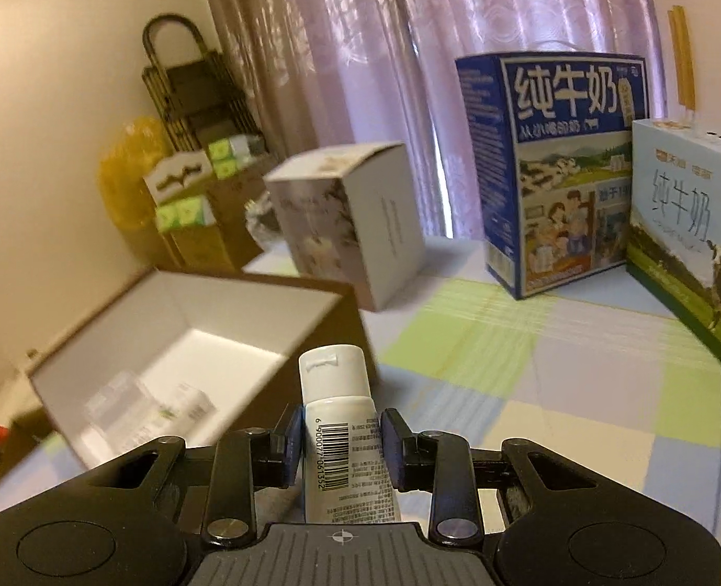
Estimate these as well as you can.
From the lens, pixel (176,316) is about 52.5 centimeters away.
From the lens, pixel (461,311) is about 44.5 centimeters away.
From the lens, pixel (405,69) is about 123.6 centimeters away.
